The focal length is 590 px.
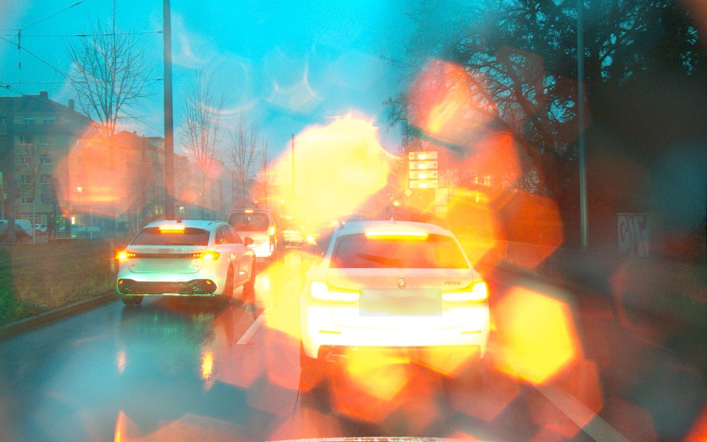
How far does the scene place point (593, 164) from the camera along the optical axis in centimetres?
1498

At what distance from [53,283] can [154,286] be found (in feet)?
16.3

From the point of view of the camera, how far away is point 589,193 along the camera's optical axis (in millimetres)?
13269

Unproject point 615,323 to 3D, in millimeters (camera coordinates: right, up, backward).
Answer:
(3623, -1439, -8422)

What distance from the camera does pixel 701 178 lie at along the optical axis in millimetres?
9354

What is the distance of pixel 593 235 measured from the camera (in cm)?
1516

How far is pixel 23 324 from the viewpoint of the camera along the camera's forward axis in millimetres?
8040

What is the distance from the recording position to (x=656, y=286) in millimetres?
9032

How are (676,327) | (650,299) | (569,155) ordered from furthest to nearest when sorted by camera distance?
(569,155)
(650,299)
(676,327)

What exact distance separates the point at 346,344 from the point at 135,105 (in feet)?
38.7

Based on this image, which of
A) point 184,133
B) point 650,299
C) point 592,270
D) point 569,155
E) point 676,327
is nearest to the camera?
point 676,327

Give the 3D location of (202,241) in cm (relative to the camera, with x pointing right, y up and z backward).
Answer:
(-255, -38, -968)

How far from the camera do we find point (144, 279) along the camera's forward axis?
9457mm

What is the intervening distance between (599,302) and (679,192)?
7.60 ft

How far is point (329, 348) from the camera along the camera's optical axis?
5076 mm

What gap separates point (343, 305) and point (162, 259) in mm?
5312

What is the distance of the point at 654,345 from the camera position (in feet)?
23.7

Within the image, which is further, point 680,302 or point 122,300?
point 122,300

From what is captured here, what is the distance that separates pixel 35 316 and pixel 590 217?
36.1ft

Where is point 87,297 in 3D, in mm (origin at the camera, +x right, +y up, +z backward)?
(-4817, -1348, -10524)

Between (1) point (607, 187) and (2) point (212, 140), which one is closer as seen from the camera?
(1) point (607, 187)

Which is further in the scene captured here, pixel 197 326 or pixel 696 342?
pixel 197 326

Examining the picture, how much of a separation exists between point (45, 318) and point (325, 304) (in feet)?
17.7
